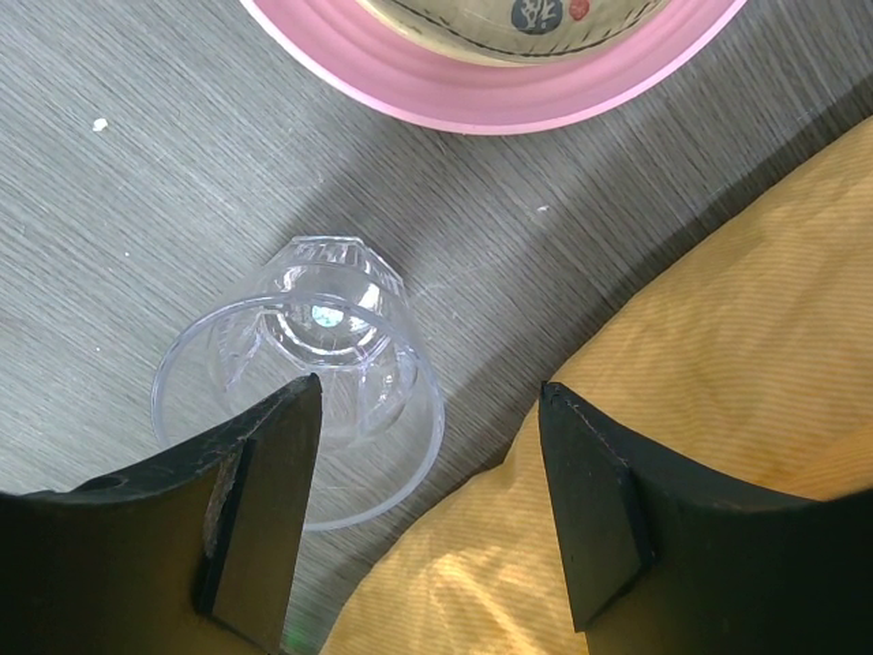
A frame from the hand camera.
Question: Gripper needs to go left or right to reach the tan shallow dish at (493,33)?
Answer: right

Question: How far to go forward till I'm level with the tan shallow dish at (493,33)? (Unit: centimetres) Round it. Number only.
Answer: 10

